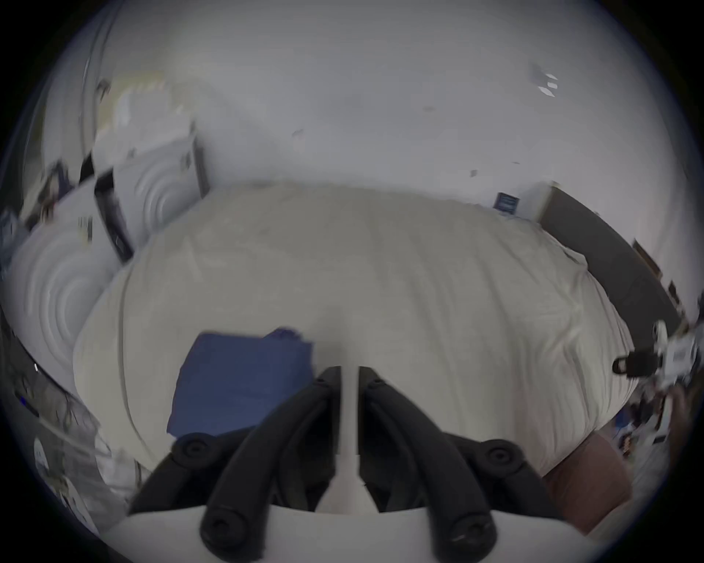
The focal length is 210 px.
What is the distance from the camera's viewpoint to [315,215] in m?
0.66

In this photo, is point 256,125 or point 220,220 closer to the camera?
point 220,220

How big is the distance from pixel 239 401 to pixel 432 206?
3.089ft

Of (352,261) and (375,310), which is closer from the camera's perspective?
(375,310)

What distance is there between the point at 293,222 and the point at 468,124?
1024 mm

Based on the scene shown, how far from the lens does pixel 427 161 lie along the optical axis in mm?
936

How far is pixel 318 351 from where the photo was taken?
0.32 meters

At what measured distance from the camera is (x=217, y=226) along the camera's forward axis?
0.57m

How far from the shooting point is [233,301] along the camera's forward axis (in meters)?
0.38

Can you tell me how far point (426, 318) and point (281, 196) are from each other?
0.71m

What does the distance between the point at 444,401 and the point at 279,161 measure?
1.22 m

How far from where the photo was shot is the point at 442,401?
0.27 m

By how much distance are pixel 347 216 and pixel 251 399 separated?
0.59 meters

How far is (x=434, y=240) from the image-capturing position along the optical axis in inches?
23.70

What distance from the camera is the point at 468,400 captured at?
10.54 inches

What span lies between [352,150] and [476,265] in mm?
823

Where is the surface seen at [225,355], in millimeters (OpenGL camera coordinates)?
(-192, -111, -264)

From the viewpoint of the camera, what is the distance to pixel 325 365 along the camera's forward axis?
306 mm

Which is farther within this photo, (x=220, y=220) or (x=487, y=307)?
(x=220, y=220)

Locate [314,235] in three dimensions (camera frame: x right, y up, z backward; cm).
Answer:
(-10.5, 12.8, -55.8)

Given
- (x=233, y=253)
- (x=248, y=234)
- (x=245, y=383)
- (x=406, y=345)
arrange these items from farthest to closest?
(x=248, y=234), (x=233, y=253), (x=406, y=345), (x=245, y=383)

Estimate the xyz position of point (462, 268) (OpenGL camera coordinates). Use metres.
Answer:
(0.299, 0.039, -0.514)

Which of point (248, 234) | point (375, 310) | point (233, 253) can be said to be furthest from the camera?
point (248, 234)
